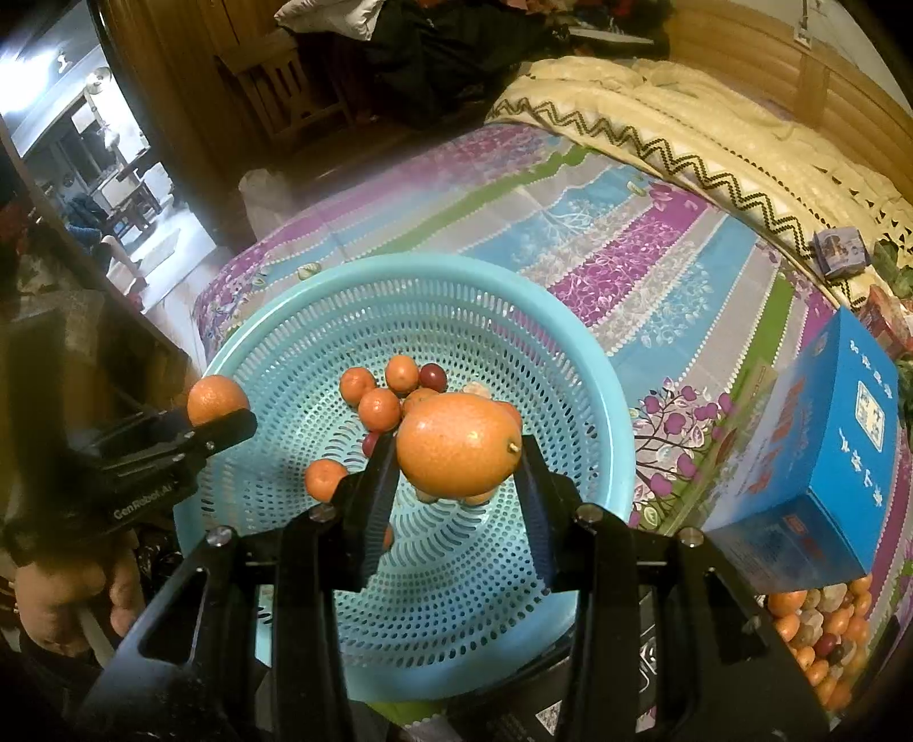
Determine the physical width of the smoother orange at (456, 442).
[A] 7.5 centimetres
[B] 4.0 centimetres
[B] 4.0 centimetres
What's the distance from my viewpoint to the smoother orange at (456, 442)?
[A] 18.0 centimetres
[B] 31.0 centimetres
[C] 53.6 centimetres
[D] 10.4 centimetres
[D] 10.4 centimetres
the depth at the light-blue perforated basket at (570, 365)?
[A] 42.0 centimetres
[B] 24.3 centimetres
[B] 24.3 centimetres
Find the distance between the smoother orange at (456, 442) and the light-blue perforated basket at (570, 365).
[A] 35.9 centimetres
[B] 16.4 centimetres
[B] 16.4 centimetres
